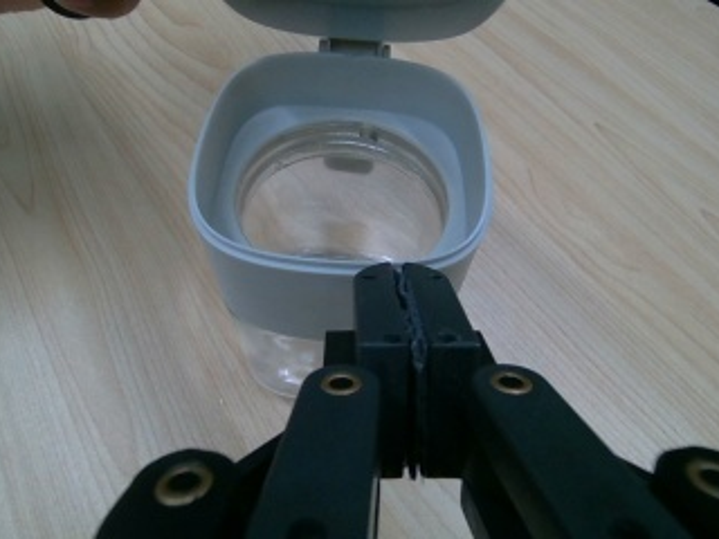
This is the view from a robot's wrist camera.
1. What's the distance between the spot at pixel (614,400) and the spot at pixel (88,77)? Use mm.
325 mm.
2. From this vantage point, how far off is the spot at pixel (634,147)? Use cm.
28.0 cm.
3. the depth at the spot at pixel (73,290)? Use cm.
21.3 cm.
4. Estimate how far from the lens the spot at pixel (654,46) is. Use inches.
13.1 in.
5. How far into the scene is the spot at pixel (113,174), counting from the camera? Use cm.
24.8 cm.
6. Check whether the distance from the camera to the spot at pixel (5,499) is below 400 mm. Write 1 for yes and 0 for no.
1
